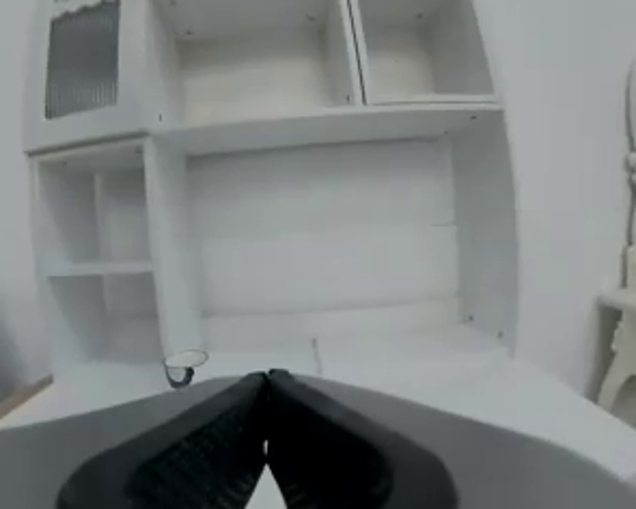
Q: how far is point (356,363) from point (257,296) in real life
(Unit: cm)
A: 30.2 cm
Q: Is point (356,363) or is point (37,376) the farther one from the camera?
A: point (37,376)
Q: If I'm looking through this camera, how far away is point (257,296) in cm?
A: 82.1 cm
Q: So which is further, point (175,246) or point (186,158)?
A: point (186,158)
Q: Give me the direct distance from point (31,74) to point (37,376). (Unit: cm)
A: 88.6 cm
